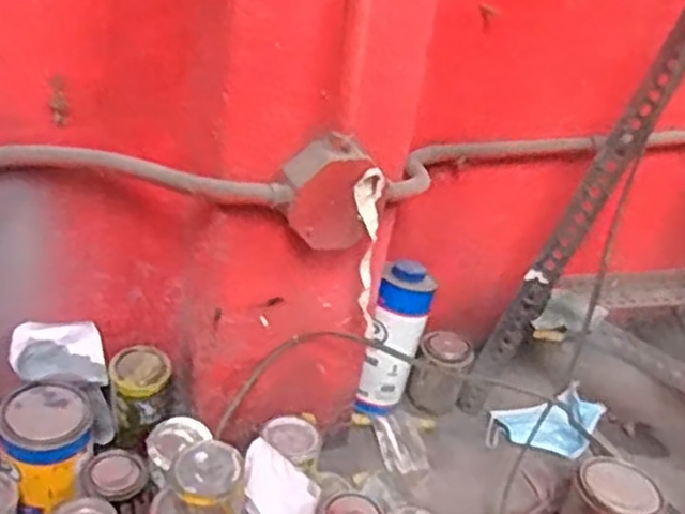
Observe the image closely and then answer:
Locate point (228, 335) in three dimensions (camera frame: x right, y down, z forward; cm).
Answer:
(-12.5, 8.6, 90.2)

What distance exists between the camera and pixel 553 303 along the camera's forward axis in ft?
3.456

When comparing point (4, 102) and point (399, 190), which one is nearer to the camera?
point (4, 102)

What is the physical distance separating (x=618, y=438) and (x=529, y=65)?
53.4cm

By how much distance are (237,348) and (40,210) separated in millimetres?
257

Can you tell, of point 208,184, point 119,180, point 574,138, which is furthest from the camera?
point 574,138

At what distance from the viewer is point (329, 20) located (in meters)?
0.747

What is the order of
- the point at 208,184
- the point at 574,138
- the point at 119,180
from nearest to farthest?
the point at 208,184 < the point at 119,180 < the point at 574,138

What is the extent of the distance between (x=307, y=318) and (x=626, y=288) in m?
0.482

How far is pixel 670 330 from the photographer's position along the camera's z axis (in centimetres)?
139.6

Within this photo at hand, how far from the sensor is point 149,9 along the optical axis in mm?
816

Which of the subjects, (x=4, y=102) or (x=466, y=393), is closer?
(x=4, y=102)

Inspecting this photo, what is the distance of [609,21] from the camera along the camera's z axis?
103.1 cm

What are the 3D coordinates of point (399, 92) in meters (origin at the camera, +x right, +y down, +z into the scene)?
(0.057, -0.165, 0.835)

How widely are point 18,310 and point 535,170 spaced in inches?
27.14

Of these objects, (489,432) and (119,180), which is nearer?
(119,180)

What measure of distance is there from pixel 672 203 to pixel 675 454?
386mm

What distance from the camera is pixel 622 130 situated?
0.943 metres

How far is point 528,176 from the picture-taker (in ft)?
3.741

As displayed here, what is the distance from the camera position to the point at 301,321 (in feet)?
3.019

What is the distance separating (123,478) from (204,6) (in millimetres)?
510

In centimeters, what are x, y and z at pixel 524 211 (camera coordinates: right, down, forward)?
(25.4, -6.4, 116.9)

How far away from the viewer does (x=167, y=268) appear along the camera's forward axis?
0.972 metres
